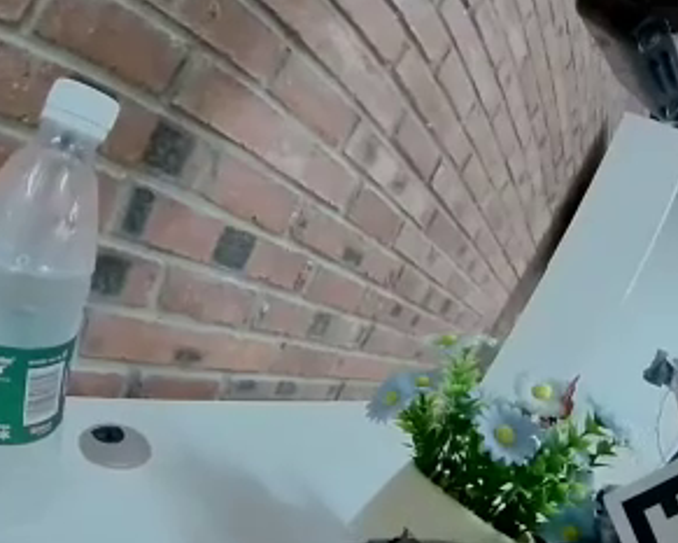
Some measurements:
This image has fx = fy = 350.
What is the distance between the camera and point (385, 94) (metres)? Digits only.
0.429

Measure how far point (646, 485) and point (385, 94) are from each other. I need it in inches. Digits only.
18.0

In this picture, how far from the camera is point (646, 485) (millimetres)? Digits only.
103

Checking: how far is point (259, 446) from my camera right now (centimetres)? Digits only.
33.8

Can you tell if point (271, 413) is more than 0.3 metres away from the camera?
Yes

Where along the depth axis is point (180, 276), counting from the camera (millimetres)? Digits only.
341

